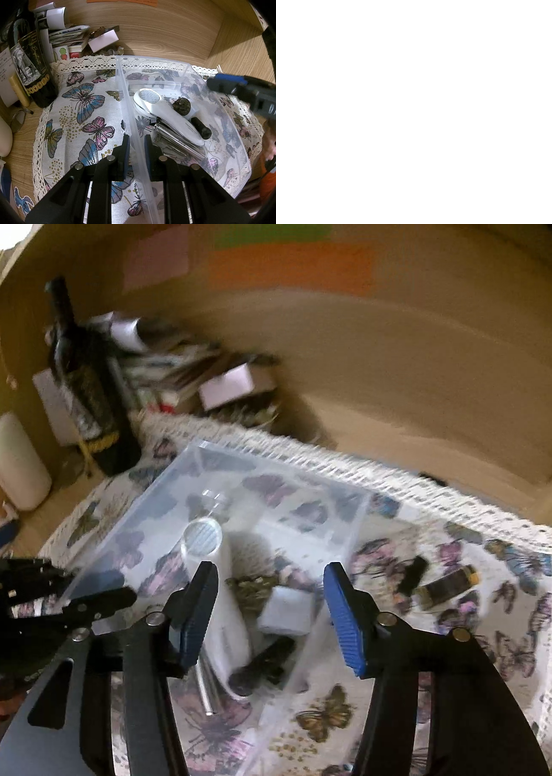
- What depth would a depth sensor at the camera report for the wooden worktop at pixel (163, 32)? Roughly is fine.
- ~28 centimetres
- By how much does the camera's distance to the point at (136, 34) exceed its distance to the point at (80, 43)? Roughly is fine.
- ~10 centimetres
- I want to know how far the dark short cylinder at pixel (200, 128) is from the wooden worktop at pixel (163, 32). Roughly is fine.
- ~32 centimetres
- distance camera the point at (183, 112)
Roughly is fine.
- ~17 centimetres
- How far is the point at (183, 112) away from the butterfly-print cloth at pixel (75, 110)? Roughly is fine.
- ~19 centimetres
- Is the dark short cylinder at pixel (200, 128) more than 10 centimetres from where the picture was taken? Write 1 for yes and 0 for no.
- 1
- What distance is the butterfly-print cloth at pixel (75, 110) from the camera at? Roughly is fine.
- ~17 centimetres
